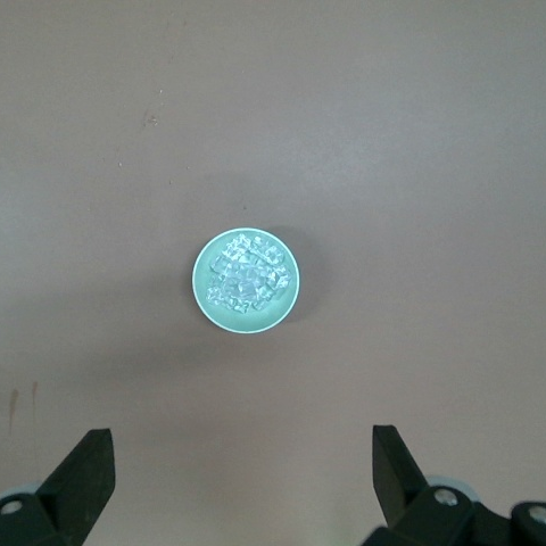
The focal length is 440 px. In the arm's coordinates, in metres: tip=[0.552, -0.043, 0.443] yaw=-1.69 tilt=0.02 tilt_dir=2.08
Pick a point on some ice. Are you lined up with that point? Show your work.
Ice: at (243, 279)
Where the gripper would land: (267, 278)
Error right in the image ≈ -0.030 m
Error up in the image ≈ 0.000 m
Image right, in the arm's axes = (cos(yaw), sin(yaw)) = (cos(-1.69), sin(-1.69)) = (-0.119, -0.993)
Image up, in the arm's axes = (-sin(yaw), cos(yaw)) = (0.993, -0.119)
Move = error right × image right + error up × image up = -0.030 × (-0.119, -0.993) + 0.000 × (0.993, -0.119) = (0.004, 0.030) m
Target = tip + move = (0.552, -0.043) + (0.004, 0.030) = (0.556, -0.013) m
Distance to move = √(0.004² + 0.030²) = 0.030 m
Lined up (within 0.02 m)? 0.030 ≥ 0.02, so no
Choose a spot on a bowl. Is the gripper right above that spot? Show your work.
Bowl: at (246, 325)
Where the gripper would land: (267, 278)
Error right in the image ≈ -0.028 m
Error up in the image ≈ -0.060 m
Image right, in the arm's axes = (cos(yaw), sin(yaw)) = (cos(-1.69), sin(-1.69)) = (-0.119, -0.993)
Image up, in the arm's axes = (-sin(yaw), cos(yaw)) = (0.993, -0.119)
Move = error right × image right + error up × image up = -0.028 × (-0.119, -0.993) + (-0.060) × (0.993, -0.119) = (-0.056, 0.035) m
Target = tip + move = (0.552, -0.043) + (-0.056, 0.035) = (0.496, -0.008) m
Distance to move = √((-0.056)² + 0.035²) = 0.066 m
Lined up (within 0.02 m)? 0.066 ≥ 0.02, so no
